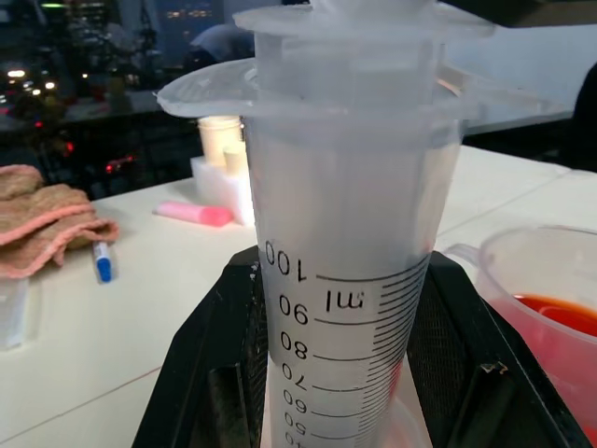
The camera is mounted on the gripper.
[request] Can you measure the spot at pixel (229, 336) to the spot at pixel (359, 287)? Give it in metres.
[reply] 0.023
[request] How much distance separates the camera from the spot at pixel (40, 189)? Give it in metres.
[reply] 0.465
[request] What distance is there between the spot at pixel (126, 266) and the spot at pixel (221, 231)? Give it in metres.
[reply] 0.114
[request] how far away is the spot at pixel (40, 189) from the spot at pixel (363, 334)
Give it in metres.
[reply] 0.527
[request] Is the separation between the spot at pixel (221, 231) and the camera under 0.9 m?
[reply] Yes
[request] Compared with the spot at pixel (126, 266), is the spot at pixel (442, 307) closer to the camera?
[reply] Yes
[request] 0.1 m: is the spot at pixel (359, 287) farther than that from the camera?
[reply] No
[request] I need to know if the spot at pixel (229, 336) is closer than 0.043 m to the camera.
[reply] No
